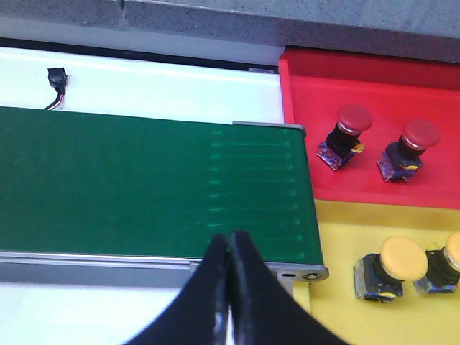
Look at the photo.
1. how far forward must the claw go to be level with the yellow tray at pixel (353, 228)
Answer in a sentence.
In the pointing direction, the distance still to close between the jaws and the yellow tray is 24.0 centimetres.
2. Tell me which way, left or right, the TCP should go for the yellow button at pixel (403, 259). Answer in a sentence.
In this image, the yellow button at pixel (403, 259) sits on the gripper's right.
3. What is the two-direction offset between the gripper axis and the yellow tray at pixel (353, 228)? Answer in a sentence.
Aligning the claw with the yellow tray at pixel (353, 228) in the tool frame takes 13.2 centimetres right and 12.9 centimetres down.
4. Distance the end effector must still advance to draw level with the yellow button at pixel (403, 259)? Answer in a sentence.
The approach depth from the fingertips to the yellow button at pixel (403, 259) is about 14.5 centimetres.
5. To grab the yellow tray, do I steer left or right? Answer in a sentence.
Relative to my fingers, the yellow tray is on my right.
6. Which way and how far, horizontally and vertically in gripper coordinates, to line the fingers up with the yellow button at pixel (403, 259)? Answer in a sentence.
To center the yellow button at pixel (403, 259) on the tool axis, the gripper moves 13.7 centimetres right and 10.1 centimetres down.
